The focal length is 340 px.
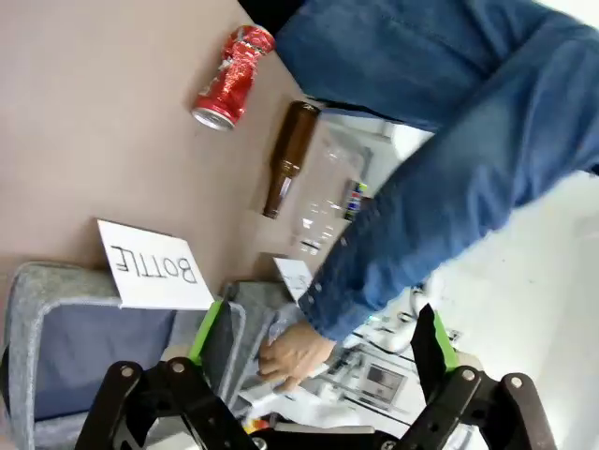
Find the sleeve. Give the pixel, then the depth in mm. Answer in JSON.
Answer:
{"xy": [449, 187], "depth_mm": 342}

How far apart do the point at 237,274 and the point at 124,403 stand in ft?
1.618

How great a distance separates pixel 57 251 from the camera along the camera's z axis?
0.874 ft

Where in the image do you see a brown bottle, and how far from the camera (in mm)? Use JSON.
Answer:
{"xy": [289, 157], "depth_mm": 526}

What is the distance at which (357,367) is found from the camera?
2.862m

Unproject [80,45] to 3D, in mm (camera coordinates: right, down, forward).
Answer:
(-192, -162, 220)

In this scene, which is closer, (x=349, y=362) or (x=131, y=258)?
(x=131, y=258)

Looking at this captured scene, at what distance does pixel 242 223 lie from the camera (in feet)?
1.772

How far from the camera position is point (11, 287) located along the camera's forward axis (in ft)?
0.735

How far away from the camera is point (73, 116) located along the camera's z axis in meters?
0.243

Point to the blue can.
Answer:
[355, 199]

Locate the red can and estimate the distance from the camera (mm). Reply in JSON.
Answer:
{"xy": [226, 78], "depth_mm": 352}

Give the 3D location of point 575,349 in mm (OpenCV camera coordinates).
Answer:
(2442, 1055, 2150)

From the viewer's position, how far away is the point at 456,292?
128.60 inches

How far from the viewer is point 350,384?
2.716 m

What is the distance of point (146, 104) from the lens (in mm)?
311

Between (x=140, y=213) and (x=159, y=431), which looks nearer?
(x=140, y=213)

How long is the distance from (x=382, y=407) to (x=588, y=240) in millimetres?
2693

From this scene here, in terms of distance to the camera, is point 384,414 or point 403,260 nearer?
point 403,260

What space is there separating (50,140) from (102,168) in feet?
0.219

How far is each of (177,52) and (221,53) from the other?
0.233 ft
